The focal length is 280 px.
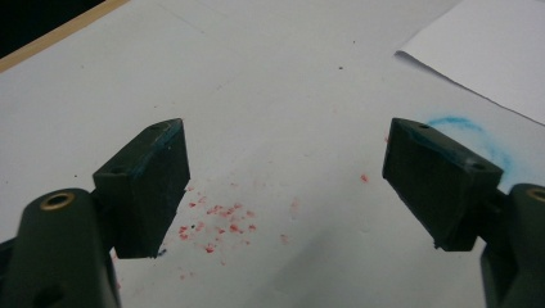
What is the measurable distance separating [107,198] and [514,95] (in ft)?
0.70

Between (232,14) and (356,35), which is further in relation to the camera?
(232,14)

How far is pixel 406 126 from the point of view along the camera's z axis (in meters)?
0.10

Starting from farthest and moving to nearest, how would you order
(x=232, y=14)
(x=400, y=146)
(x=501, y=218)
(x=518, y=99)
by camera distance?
(x=232, y=14)
(x=518, y=99)
(x=400, y=146)
(x=501, y=218)

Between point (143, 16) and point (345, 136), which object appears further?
point (143, 16)

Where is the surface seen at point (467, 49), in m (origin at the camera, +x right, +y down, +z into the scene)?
(0.134, -0.072, 0.190)

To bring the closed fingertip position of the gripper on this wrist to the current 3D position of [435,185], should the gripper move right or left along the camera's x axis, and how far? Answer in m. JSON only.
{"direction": "right", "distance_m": 0.044}

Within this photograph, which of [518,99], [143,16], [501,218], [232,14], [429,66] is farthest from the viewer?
[143,16]

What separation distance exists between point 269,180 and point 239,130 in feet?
0.15

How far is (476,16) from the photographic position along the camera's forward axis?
0.21m

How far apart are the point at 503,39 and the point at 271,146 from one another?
17.4 cm

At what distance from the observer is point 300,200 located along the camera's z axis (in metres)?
0.15

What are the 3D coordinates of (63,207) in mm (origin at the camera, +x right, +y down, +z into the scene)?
(-52, 13, 69)

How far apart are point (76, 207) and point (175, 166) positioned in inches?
1.32

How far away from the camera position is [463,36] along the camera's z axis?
0.646 feet

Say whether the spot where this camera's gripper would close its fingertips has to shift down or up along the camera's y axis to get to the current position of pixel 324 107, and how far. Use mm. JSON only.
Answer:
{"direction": "up", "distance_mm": 27}

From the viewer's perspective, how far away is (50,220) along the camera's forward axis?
0.210 ft

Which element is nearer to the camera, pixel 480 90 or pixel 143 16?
pixel 480 90

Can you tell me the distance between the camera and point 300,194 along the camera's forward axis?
15.7 cm

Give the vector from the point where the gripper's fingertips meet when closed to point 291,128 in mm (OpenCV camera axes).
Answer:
(7, -12, 75)

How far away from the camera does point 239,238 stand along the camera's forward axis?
0.492 ft

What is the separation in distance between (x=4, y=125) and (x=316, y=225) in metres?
0.29

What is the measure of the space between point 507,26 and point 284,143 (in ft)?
0.58

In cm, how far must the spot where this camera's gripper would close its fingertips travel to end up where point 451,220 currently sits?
5.9

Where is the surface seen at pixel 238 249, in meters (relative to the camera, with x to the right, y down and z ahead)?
(-0.018, 0.050, 0.147)

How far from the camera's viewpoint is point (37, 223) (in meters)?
0.06

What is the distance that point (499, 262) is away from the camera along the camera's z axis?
6.5 cm
